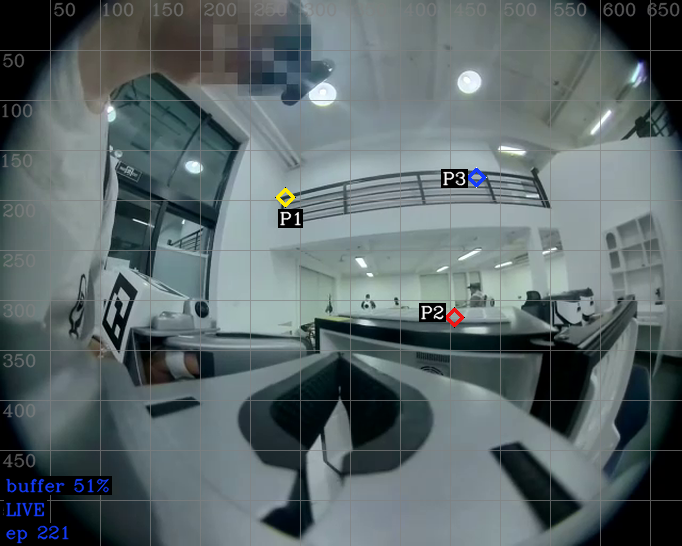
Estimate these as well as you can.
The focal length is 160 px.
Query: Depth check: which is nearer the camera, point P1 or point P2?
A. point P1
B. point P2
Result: B.
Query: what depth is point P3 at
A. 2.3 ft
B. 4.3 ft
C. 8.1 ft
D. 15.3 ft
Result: C.
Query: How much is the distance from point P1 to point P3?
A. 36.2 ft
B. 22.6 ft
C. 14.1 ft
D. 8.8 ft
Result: C.
